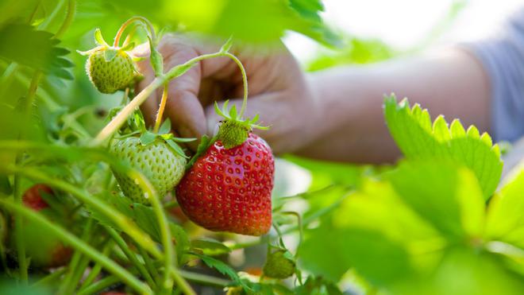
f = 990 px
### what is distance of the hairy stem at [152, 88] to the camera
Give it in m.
0.314 meters.

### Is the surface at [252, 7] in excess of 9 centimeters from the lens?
Yes.

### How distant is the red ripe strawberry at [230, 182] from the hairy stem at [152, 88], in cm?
7.2 centimeters.

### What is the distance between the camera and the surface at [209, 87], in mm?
486 millimeters.

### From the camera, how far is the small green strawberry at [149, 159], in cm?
34.2 centimeters.

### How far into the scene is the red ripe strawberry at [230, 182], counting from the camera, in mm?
375 millimeters.

